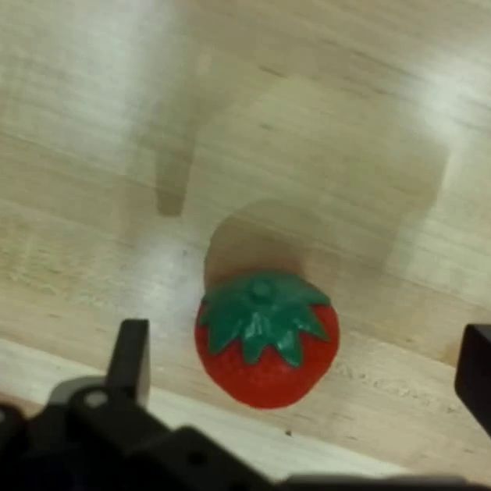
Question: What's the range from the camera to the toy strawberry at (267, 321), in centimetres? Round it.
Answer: It's about 16 centimetres away.

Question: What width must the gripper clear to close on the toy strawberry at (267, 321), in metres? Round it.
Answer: About 0.04 metres.

